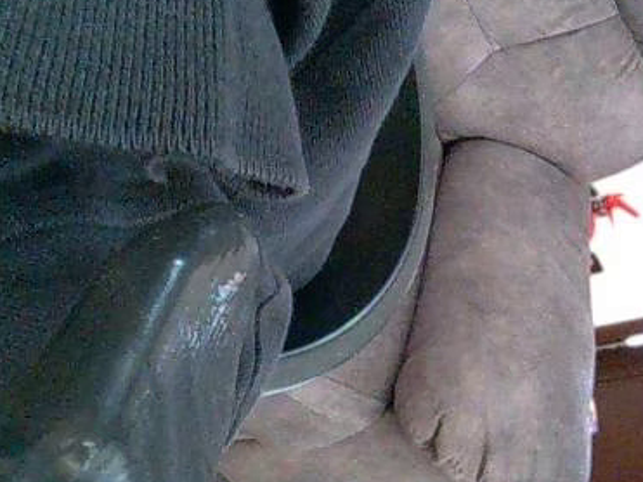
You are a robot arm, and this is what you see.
**Which one is closer up, the spot at pixel 92,184 or the sofa armrest located at 512,354?**
the spot at pixel 92,184

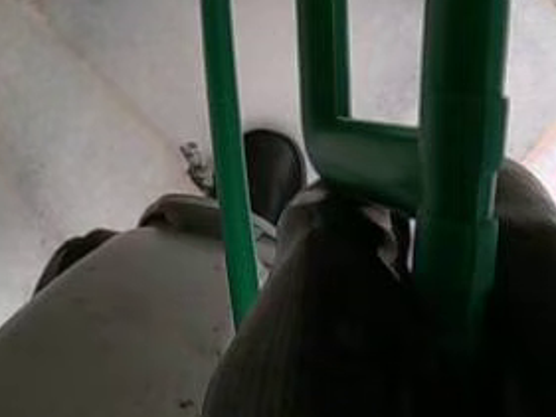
**Which one is closer up, the spot at pixel 129,78 or the spot at pixel 305,101?**
the spot at pixel 305,101

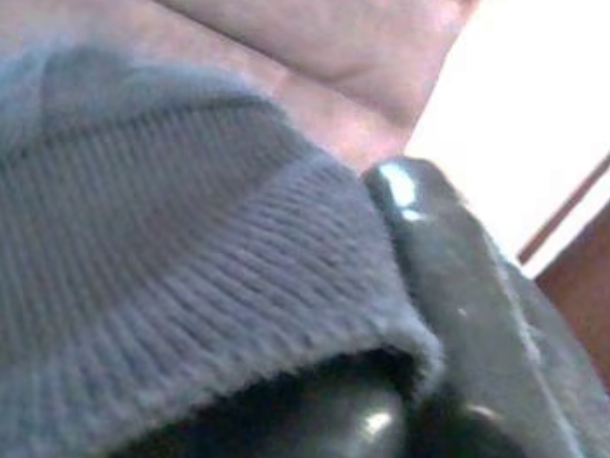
**Which one is closer up, the spot at pixel 130,139 or the spot at pixel 432,384?**
the spot at pixel 432,384

